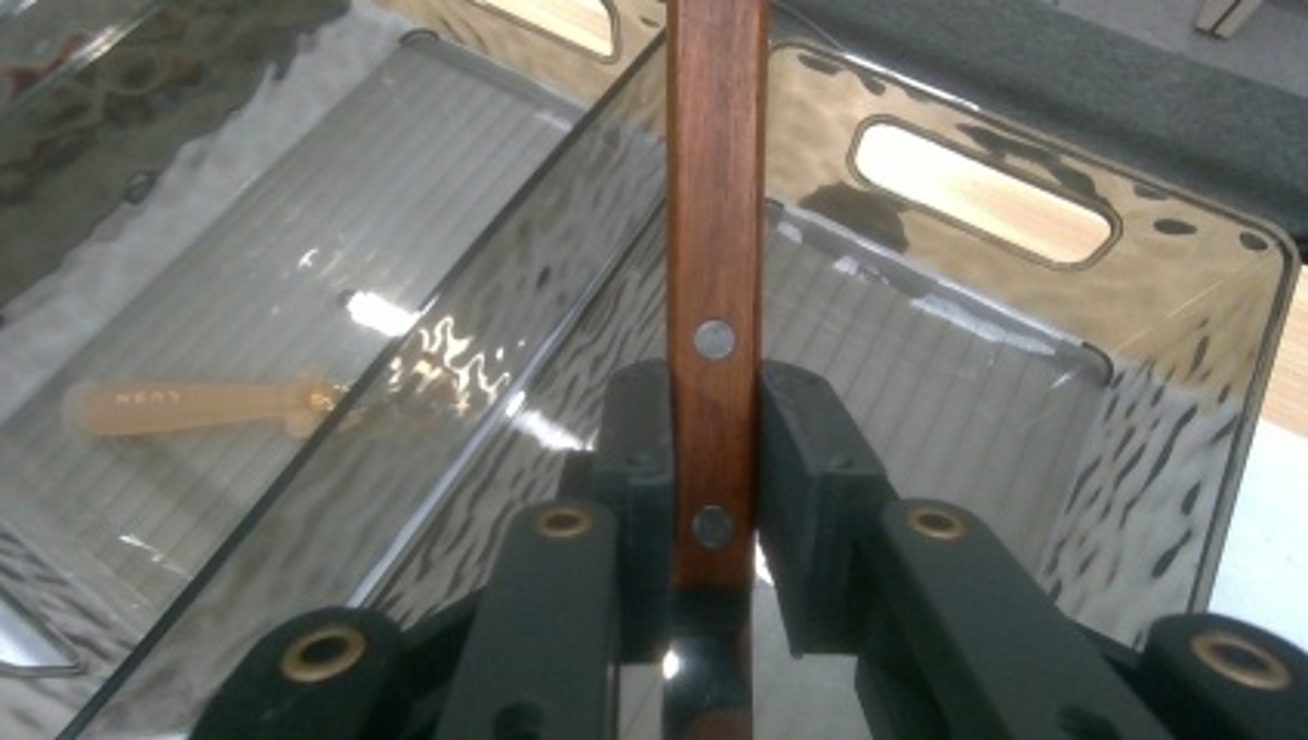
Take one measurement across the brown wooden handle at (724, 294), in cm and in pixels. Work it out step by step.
Actual span: about 1.1 cm
Endpoints: (671, 294), (757, 294)
Span in pixels = 757 - 671 = 86 px
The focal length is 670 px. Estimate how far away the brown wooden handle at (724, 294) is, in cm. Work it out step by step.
Depth = focal length * actual span / span in pixels = 670 * 1.1 / 86 = 8.6 cm
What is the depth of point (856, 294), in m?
0.254
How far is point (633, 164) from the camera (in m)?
0.236
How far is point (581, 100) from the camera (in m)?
0.291
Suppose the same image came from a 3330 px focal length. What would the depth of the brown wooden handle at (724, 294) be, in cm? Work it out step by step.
Depth = focal length * actual span / span in pixels = 3330 * 1.1 / 86 = 42.6 cm
